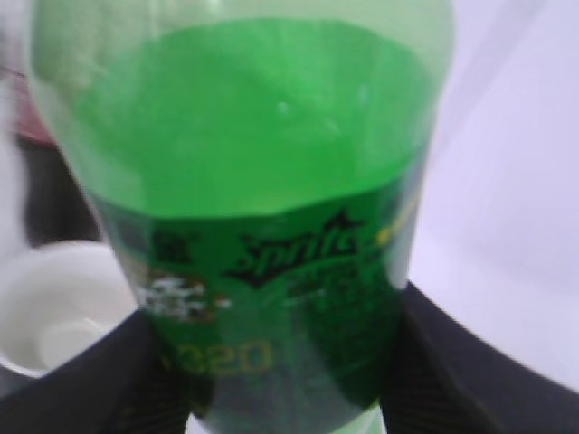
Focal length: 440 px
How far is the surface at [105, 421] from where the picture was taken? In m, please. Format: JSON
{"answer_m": 0.057}
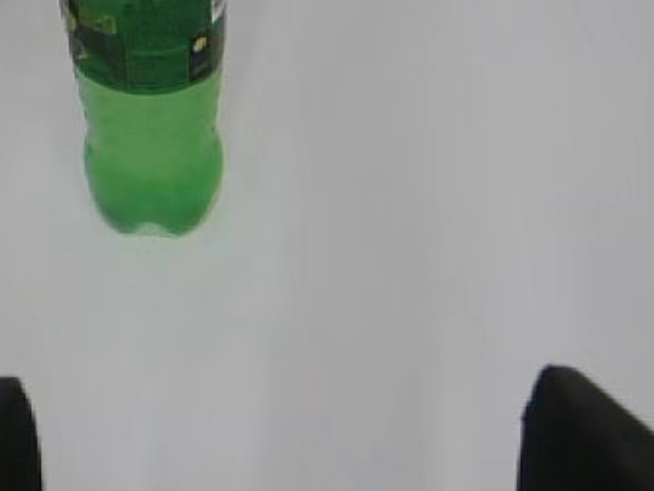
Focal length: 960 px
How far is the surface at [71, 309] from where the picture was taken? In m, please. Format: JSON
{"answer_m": 0.387}
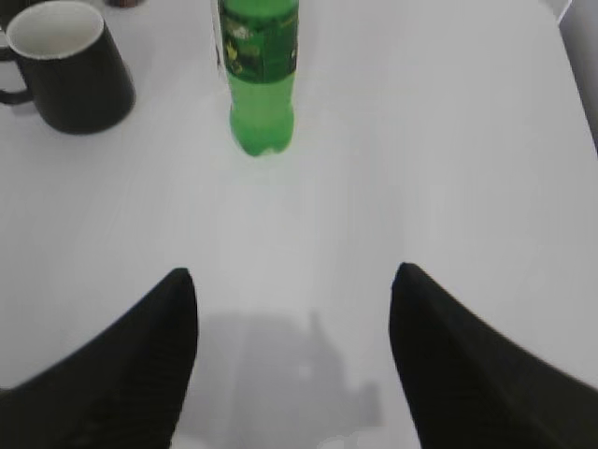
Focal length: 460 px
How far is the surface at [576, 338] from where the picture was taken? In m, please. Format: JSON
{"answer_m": 0.345}
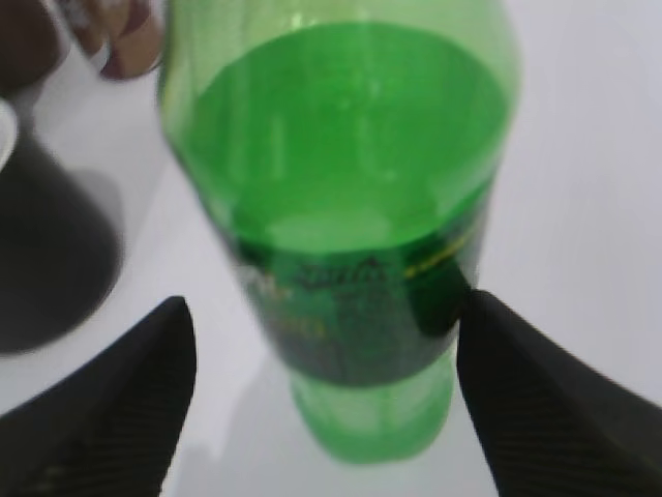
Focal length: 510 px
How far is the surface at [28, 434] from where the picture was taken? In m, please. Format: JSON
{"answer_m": 0.068}
